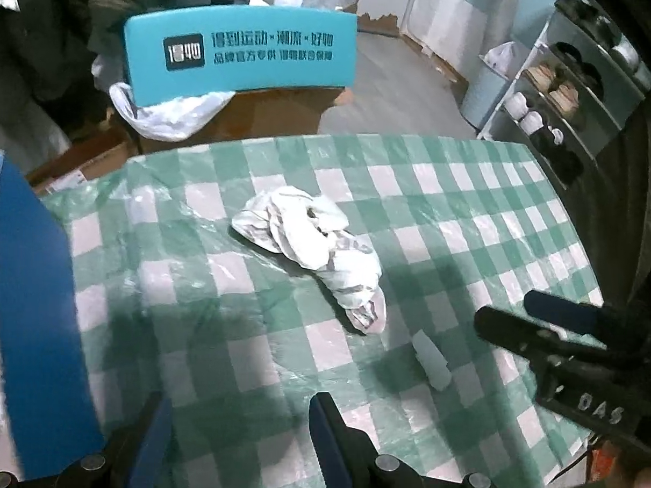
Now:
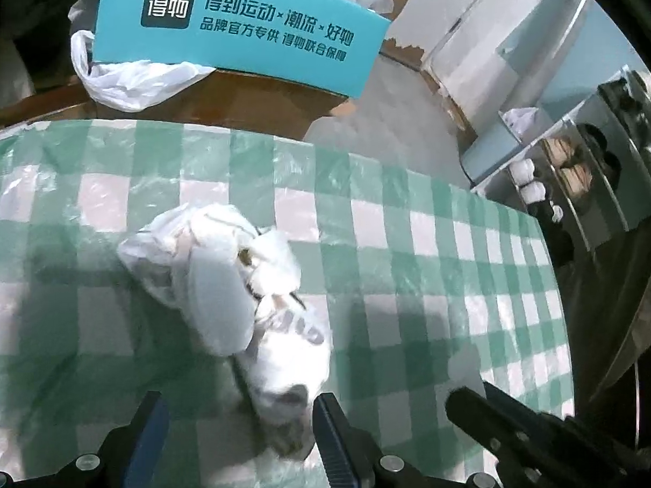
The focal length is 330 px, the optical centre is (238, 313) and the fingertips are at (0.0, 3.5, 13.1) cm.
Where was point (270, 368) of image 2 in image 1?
[344, 273]
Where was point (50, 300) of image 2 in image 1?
[190, 265]
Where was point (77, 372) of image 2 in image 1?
[220, 307]
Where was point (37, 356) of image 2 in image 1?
[191, 301]
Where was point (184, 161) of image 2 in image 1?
[249, 165]
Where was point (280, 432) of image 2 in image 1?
[358, 311]
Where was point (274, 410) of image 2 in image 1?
[352, 299]
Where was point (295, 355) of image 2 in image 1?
[357, 262]
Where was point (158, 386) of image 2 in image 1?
[275, 306]
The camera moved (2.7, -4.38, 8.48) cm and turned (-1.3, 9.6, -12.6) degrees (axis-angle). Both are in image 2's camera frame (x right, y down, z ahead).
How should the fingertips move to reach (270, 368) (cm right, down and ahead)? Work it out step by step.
In image 1: (344, 273)
Lens distortion: small
With the camera's turn undone = (344, 273) rotated by (1.3, -9.6, 12.6) degrees = (293, 284)
Shift in y = 284 − 368 = -84 px
Pixels from centre = 284 − 313 = -29 px
Depth = (focal length × move down − pixels from centre × move ahead) ÷ shift = (330 × (-4.38) − (-29) × 8.48) ÷ (-84) = (-1445.4 − (-245.92)) ÷ (-84) = -1199.48 ÷ (-84) = 14.3 cm
Right of the camera = (x − centre x) × depth ÷ focal length = (270 − 238) × 14.3 ÷ 330 = 1.4 cm
Down from the camera = (y − centre y) × depth ÷ focal length = (368 − 313) × 14.3 ÷ 330 = 2.4 cm
From the fingertips = (right, down, depth) − fingertips = (1.4, 2.4, 14.3) − (0.0, 3.5, 13.1) = (1.4, -1.1, 1.2) cm
Between the fingers? maybe
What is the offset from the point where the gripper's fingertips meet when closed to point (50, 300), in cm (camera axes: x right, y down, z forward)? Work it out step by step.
In image 1: (190, 265)
Lens distortion: too large to triangulate
Depth by eye ≈ 14.2 cm
Right of the camera ≈ -9.2 cm
Down from the camera ≈ -0.6 cm
From the fingertips = (right, down, depth) − fingertips = (-9.2, -0.6, 14.2) − (0.0, 3.5, 13.1) = (-9.2, -4.1, 1.1) cm
Between the fingers? no
